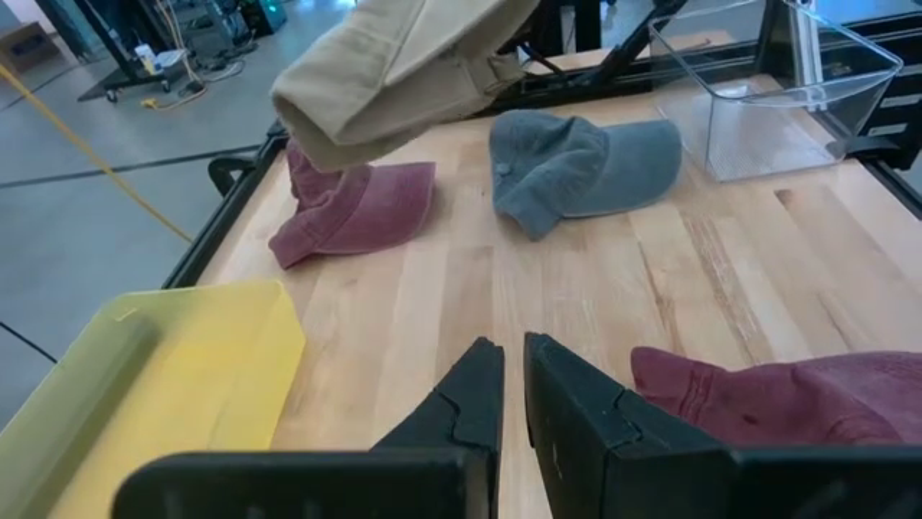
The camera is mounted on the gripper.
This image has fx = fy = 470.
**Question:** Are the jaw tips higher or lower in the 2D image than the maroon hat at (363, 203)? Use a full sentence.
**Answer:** In the 2D image, the jaw tips appear lower than the maroon hat at (363, 203).

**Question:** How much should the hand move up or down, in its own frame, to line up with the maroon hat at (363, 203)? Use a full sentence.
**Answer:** The up/down offset of the maroon hat at (363, 203) from the tool axis, in the end effector's frame, is 2.2 in down.

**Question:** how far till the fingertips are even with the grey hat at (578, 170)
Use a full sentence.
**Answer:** For the fingertips to be even with the grey hat at (578, 170), the arm must advance 15.1 in.

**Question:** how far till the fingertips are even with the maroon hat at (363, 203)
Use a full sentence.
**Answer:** For the fingertips to be even with the maroon hat at (363, 203), the arm must advance 15.9 in.

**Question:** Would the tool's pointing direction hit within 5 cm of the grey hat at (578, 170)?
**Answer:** No

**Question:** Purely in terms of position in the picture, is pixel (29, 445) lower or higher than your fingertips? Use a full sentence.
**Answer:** Pixel (29, 445) is lower in the picture.

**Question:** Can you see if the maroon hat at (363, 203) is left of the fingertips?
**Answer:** Yes

